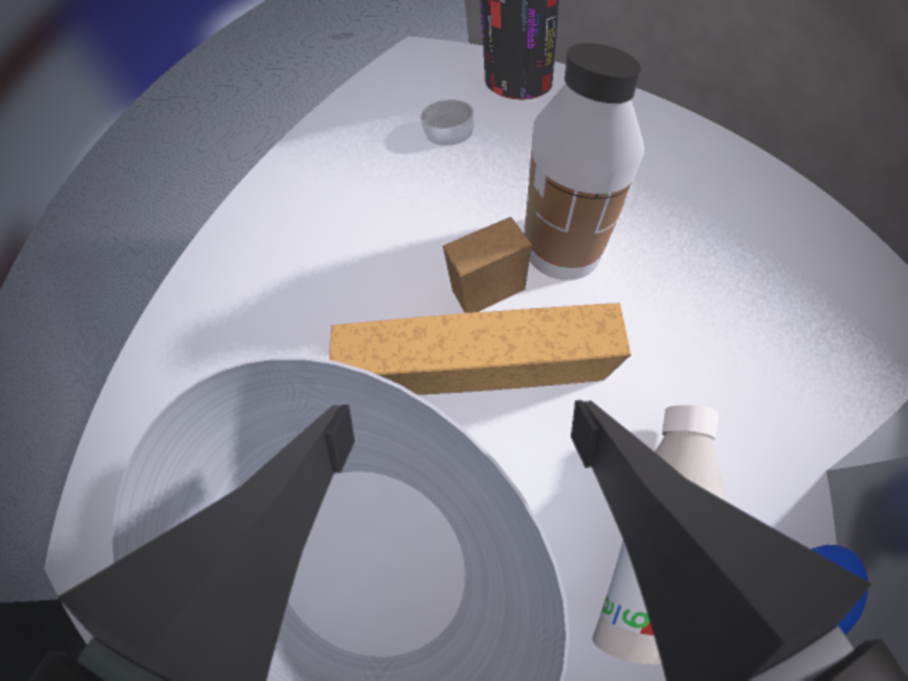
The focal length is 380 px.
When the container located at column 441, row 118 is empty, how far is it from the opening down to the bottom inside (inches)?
0.6

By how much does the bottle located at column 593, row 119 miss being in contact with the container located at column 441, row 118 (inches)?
3.9

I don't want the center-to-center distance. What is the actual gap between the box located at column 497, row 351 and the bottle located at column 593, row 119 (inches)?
1.5

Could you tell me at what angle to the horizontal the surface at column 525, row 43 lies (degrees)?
90

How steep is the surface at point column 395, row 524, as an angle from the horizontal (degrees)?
0

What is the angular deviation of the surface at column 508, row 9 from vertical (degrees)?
0

